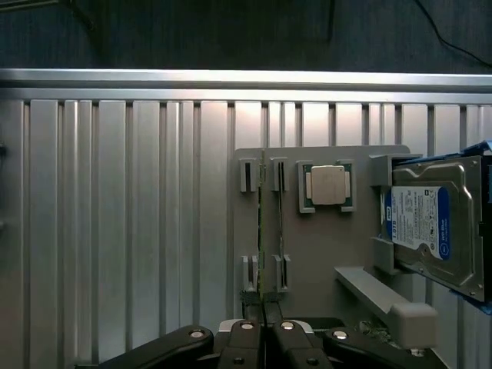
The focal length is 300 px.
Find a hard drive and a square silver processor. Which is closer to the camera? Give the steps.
Hard drive: pixel (436, 218), depth ≈ 24.7 cm
Square silver processor: pixel (328, 191), depth ≈ 33.6 cm
Compare the depths: 24.7 < 33.6
Closer: hard drive
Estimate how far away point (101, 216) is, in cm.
35.2
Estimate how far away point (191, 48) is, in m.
1.20
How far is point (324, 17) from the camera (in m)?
1.23
